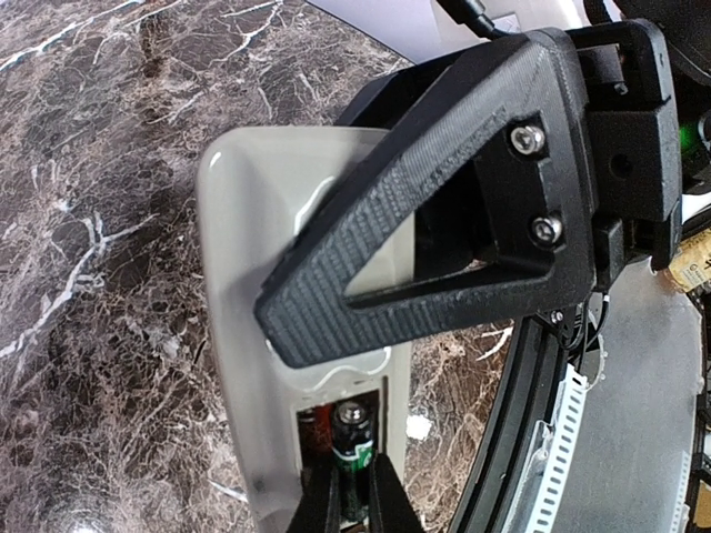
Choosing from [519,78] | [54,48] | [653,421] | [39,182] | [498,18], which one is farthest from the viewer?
[653,421]

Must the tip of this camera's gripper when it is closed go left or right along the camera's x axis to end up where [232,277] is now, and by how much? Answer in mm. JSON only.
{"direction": "left", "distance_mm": 24}

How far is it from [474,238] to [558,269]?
2.8 cm

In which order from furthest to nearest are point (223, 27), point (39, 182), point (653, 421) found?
point (653, 421) > point (223, 27) > point (39, 182)

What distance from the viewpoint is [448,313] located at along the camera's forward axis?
0.251ft

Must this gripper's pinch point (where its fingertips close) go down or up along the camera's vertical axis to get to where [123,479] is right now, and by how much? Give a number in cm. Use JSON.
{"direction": "down", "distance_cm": 7.7}

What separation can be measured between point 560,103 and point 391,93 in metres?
0.05

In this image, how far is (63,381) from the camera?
0.19 metres

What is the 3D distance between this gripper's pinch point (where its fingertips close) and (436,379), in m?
0.21

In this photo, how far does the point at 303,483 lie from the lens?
0.269ft

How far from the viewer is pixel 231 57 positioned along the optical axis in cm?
33.3

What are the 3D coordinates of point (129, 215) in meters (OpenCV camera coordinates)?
(-0.157, -0.038, 0.245)

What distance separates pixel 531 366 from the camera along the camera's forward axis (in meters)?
0.33

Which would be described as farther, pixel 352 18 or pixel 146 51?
pixel 352 18

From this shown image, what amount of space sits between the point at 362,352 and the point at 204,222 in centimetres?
3.9

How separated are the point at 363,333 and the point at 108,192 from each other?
0.26m

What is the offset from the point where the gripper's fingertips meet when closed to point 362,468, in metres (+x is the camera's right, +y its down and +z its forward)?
(0.002, -0.005, -0.008)

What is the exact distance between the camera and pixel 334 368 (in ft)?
0.26

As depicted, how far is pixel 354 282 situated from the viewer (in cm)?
7.5

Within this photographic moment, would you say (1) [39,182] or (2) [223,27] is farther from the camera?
(2) [223,27]

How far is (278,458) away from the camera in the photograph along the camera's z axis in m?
0.08

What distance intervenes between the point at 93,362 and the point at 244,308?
0.656ft

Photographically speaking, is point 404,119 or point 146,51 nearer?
point 404,119

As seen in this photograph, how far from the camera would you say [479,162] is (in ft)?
0.26

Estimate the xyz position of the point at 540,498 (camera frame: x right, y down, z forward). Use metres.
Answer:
(0.180, 0.213, 0.277)

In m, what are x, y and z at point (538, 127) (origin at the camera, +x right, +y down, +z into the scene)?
(0.039, -0.028, 0.067)

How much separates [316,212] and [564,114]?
56 millimetres
